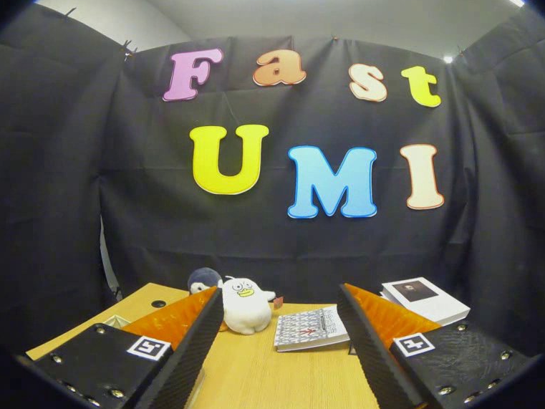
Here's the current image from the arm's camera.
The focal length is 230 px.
<question>Camera distance of the spot at pixel (181, 92)?</question>
<answer>~0.925 meters.</answer>
<question>What's the depth of the spot at pixel (114, 124) in this frame?</question>
<answer>~0.896 meters.</answer>
<question>Would you say the spot at pixel (228, 119) sits under 0.5 meters away from the camera? Yes or no?</question>
<answer>No.</answer>
<question>Camera distance of the spot at pixel (236, 136)?</question>
<answer>~0.929 meters.</answer>
<question>What distance is the spot at pixel (345, 256) from the camera at?</question>
<answer>~0.892 meters.</answer>
